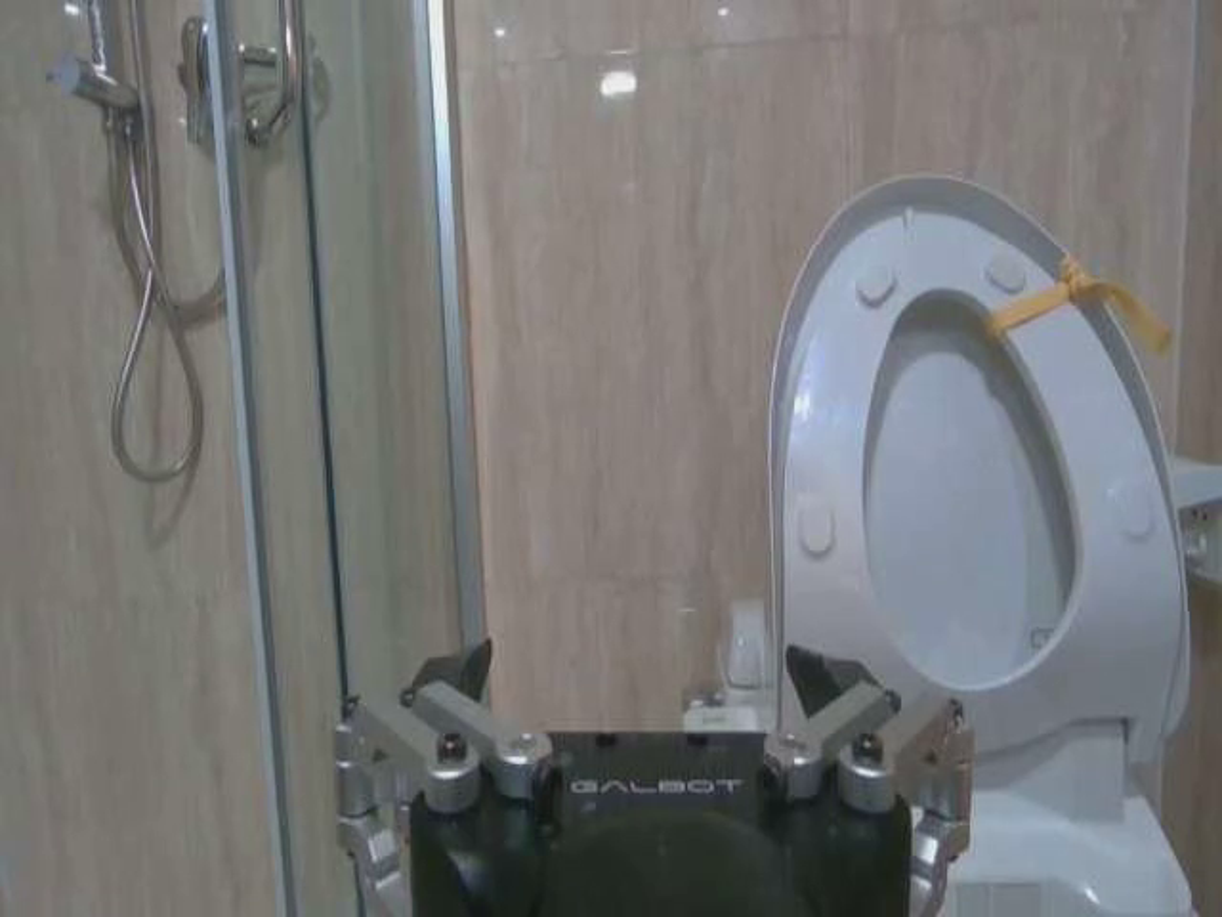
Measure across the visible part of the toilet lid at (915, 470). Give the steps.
Real span ≈ 36.9 cm
Endpoints: (773, 474), (1166, 464)
Span in the image = sqrt((1166 - 773)^2 + (474 - 464)^2) = 393 px
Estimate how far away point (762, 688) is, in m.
0.75
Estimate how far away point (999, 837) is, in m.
0.56
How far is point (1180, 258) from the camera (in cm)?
88.6
